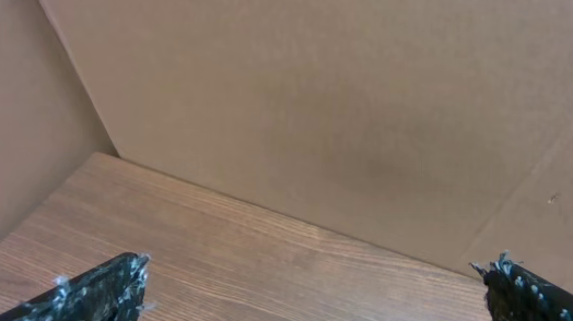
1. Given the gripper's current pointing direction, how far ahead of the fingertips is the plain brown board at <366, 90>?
12.7 in
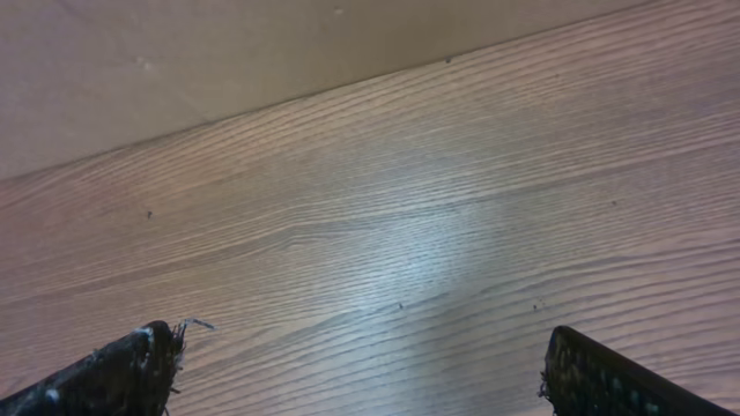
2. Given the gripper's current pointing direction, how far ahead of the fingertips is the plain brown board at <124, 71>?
12.0 in
